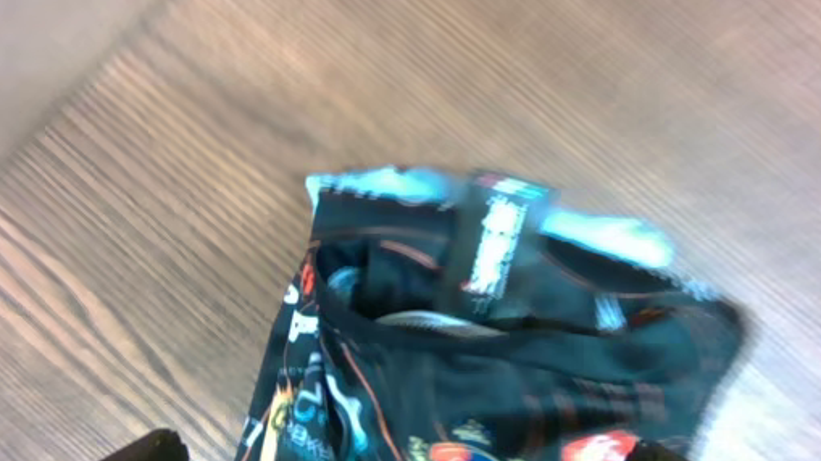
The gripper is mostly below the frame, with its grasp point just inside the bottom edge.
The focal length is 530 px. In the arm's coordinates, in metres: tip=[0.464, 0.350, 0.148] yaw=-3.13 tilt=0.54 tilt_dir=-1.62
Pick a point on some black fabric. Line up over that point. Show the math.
Black fabric: at (415, 426)
Going straight down, the gripper lands at: (395, 393)
Gap right in the picture ≈ 0.007 m
Gap up in the picture ≈ -0.010 m
Picture right, in the arm's axes = (cos(yaw), sin(yaw)) = (cos(-3.13), sin(-3.13)) = (-1.000, -0.012)
Picture up, in the arm's axes = (-sin(yaw), cos(yaw)) = (0.012, -1.000)
Move = gap right * picture right + gap up * picture up = 0.007 * (-1.000, -0.012) + (-0.010) * (0.012, -1.000) = (-0.007, 0.010) m
Target = tip + move = (0.464, 0.350) + (-0.007, 0.010) = (0.457, 0.360) m
Length of the move = sqrt((-0.007)^2 + 0.010^2) = 0.012 m
Lined up before the move (within 0.02 m)? 0.012 < 0.02, so yes
